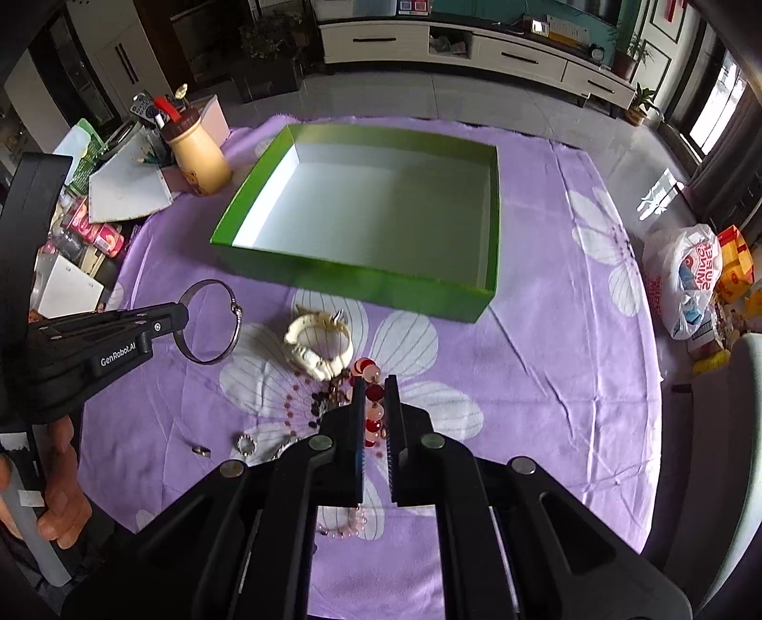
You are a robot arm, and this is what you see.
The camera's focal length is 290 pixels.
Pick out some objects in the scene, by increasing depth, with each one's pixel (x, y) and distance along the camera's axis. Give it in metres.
1. white wristwatch: [304, 358], 0.239 m
2. green box: [401, 219], 0.335 m

